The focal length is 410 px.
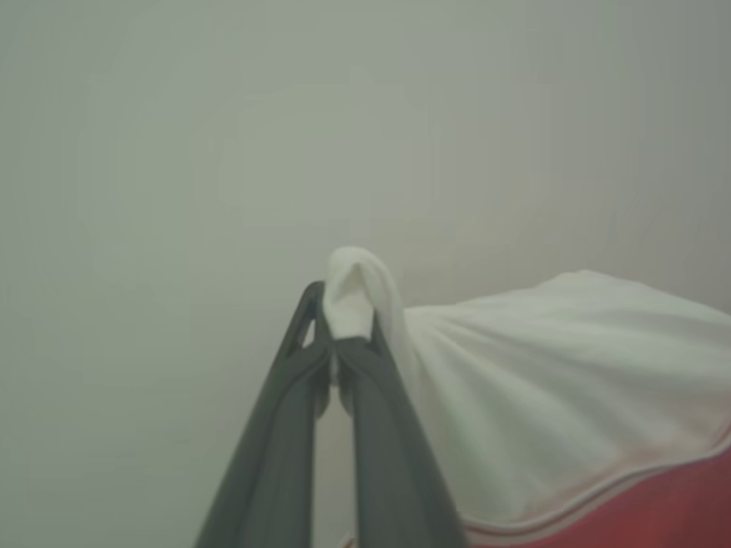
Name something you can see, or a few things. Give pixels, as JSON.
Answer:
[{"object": "garment", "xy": [592, 395]}]

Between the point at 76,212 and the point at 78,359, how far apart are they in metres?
0.117

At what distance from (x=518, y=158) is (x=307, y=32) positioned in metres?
0.159

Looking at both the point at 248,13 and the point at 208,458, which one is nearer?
the point at 248,13

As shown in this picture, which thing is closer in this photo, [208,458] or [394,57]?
[394,57]

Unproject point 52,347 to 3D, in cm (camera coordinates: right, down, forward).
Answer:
(-24.1, 5.7, 30.3)

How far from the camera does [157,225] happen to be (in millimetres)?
277

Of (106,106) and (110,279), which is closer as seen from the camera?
(106,106)

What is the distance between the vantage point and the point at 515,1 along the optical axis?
0.829 feet

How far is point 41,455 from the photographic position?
0.336 metres

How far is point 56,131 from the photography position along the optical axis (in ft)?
0.838

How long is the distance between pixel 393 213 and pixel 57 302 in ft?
0.837

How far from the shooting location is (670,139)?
0.918ft

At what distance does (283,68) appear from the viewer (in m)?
0.255

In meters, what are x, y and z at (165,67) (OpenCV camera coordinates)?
(-0.127, -0.131, 0.250)

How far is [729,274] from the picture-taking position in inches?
12.08

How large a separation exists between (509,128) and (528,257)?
0.090 meters

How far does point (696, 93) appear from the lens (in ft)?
0.896
